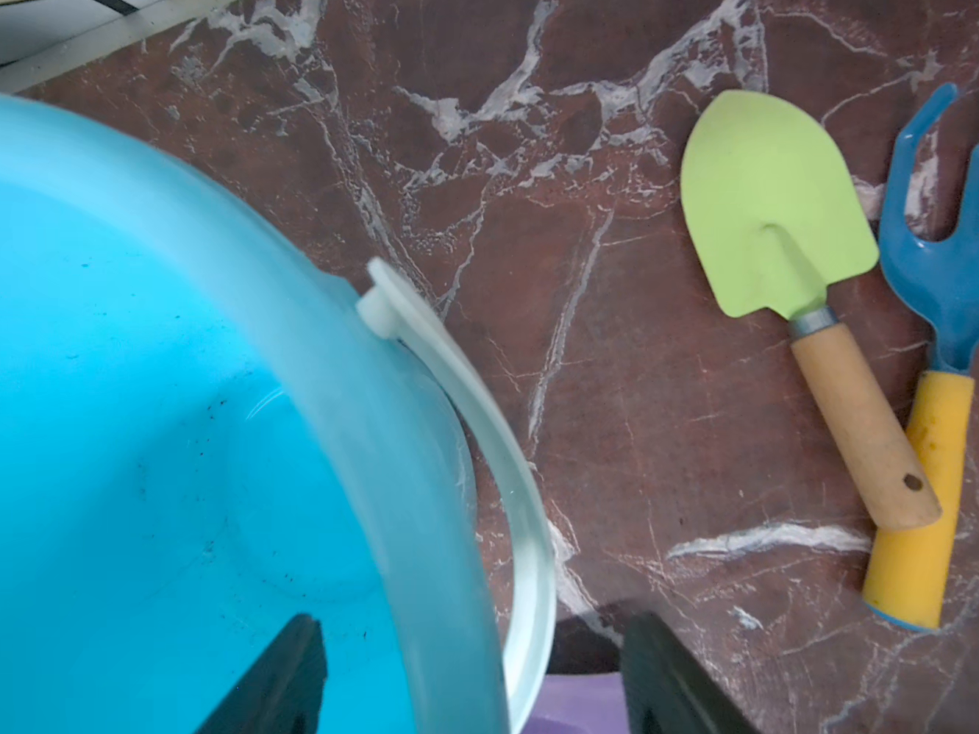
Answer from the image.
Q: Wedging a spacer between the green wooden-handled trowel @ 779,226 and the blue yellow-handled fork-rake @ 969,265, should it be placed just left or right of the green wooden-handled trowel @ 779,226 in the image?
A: Right
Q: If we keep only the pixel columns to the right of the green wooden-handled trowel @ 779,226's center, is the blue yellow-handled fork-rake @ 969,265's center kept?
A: Yes
